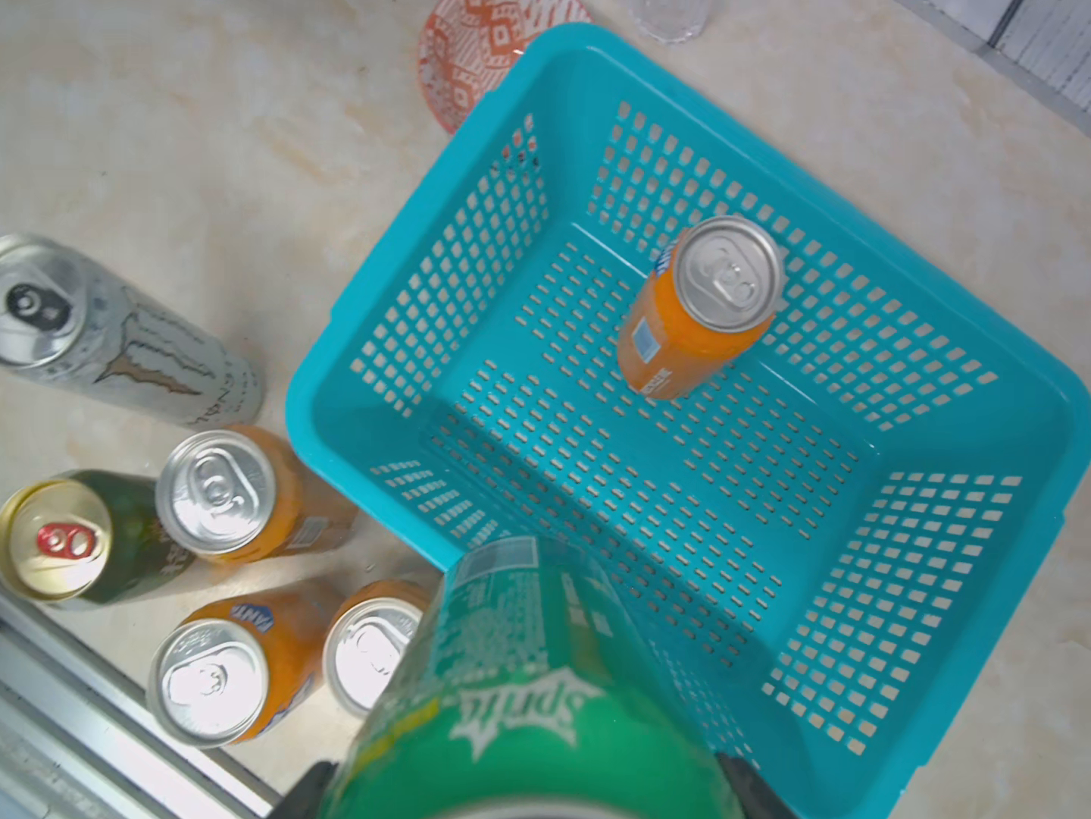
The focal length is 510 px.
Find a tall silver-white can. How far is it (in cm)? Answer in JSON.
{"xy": [125, 343], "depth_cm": 22.8}
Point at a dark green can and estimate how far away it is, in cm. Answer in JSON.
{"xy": [71, 540], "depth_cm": 23.1}
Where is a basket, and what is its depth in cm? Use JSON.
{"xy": [1041, 436], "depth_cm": 26.9}
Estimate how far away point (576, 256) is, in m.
0.364
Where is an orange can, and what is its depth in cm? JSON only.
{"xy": [698, 309], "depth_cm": 24.9}
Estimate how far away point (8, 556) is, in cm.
23.0
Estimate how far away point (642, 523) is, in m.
0.350
